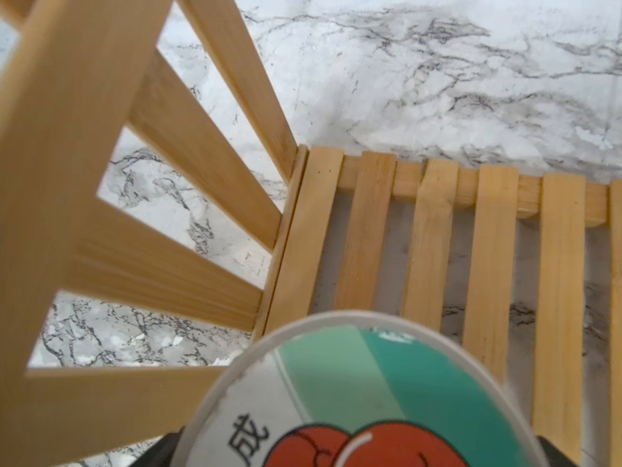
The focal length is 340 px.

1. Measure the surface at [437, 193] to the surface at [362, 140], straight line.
Roughly 6.3 cm
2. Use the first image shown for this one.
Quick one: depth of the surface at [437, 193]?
Roughly 17.5 cm
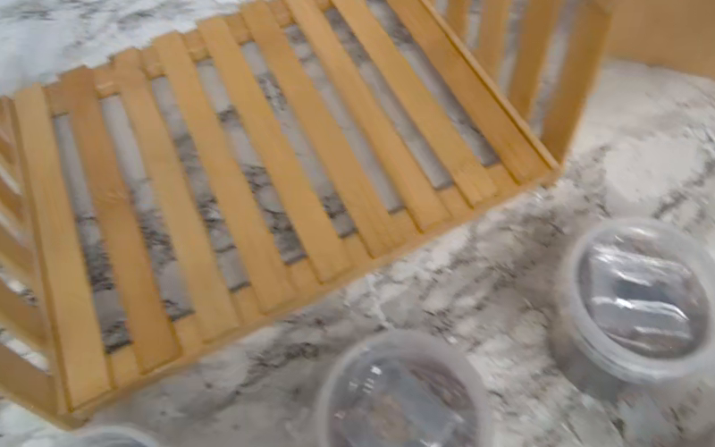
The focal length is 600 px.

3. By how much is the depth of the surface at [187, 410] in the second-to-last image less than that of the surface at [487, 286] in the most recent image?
20.2 cm
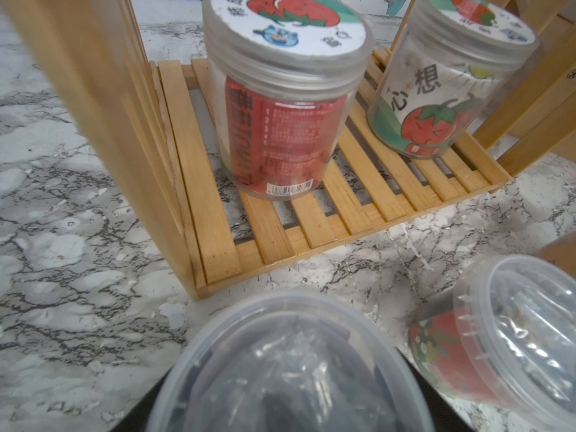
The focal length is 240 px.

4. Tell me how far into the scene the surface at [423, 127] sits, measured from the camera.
Roughly 19.0 cm
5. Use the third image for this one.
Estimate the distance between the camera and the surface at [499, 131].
Roughly 22.7 cm
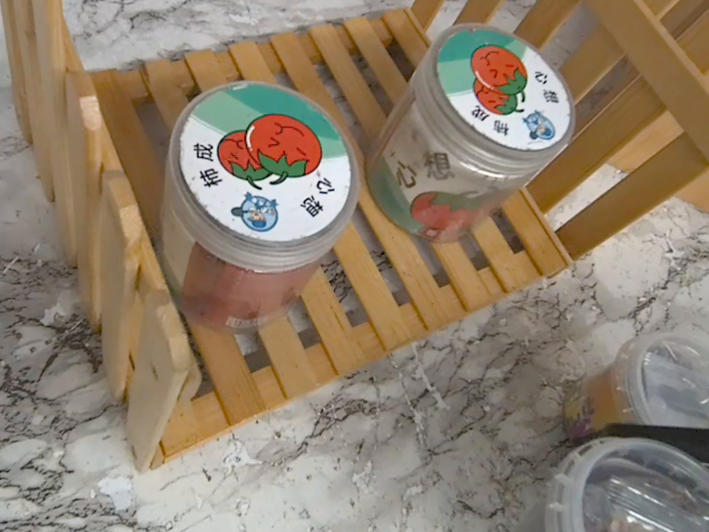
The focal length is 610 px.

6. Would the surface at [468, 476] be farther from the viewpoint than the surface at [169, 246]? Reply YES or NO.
YES
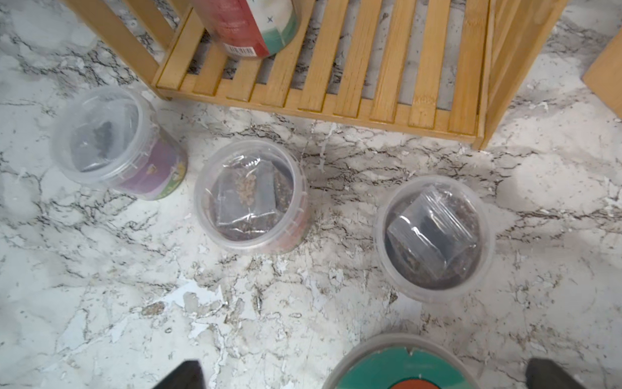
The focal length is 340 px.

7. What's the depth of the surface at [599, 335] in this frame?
Roughly 20.5 cm
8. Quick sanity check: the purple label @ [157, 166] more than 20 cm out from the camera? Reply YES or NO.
YES
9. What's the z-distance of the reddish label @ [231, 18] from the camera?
Roughly 26.6 cm
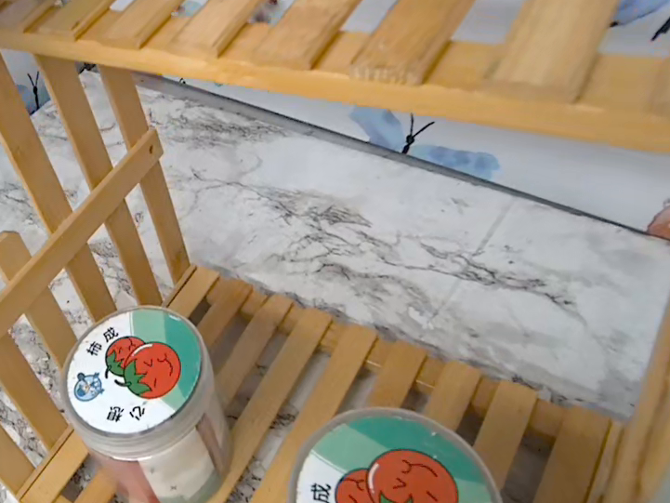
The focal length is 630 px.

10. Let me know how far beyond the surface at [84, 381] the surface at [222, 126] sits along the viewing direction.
Roughly 31.4 cm
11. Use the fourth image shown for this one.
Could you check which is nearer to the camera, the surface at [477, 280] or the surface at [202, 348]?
The surface at [202, 348]
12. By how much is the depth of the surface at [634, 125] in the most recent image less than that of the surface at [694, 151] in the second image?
20.6 cm
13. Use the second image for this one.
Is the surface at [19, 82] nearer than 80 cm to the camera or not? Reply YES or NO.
YES
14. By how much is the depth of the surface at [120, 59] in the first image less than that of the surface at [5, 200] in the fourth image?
22.6 cm
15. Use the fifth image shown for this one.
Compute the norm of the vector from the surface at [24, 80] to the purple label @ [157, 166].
Roughly 21.0 cm
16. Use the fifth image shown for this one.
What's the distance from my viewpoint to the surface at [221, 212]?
Roughly 22.1 cm
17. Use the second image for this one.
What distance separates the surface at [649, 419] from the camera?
Roughly 29.7 cm
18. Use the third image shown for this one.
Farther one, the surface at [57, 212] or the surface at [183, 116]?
The surface at [183, 116]
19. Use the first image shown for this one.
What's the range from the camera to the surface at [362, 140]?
Roughly 21.5 cm
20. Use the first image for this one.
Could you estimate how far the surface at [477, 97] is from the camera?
Roughly 20.7 cm
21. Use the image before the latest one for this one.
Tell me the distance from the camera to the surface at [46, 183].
Roughly 32.9 cm
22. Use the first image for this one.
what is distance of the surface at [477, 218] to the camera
Roughly 16.7 cm
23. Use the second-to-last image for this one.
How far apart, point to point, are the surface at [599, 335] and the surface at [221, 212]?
Roughly 26.1 cm
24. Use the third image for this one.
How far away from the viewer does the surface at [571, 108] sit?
Roughly 18.0 cm
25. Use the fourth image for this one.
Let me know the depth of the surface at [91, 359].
Roughly 29.6 cm
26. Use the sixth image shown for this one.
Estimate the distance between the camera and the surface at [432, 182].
Roughly 55.9 cm
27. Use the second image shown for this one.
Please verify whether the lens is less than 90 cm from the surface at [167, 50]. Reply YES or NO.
YES
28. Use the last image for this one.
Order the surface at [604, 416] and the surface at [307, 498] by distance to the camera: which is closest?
The surface at [307, 498]
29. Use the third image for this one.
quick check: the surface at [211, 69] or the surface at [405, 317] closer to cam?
The surface at [211, 69]
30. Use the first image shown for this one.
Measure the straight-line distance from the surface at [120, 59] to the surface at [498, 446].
Roughly 10.9 cm
